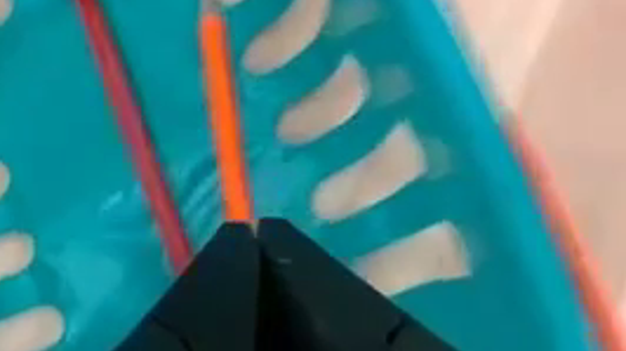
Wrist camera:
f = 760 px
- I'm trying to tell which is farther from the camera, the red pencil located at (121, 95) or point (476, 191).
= red pencil located at (121, 95)
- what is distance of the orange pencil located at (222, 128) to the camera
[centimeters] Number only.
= 24.0
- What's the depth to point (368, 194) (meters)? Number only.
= 0.241
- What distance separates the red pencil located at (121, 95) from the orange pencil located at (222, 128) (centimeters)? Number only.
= 3.6
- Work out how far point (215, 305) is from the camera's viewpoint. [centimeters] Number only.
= 7.6
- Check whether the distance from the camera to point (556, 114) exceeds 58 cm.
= No.
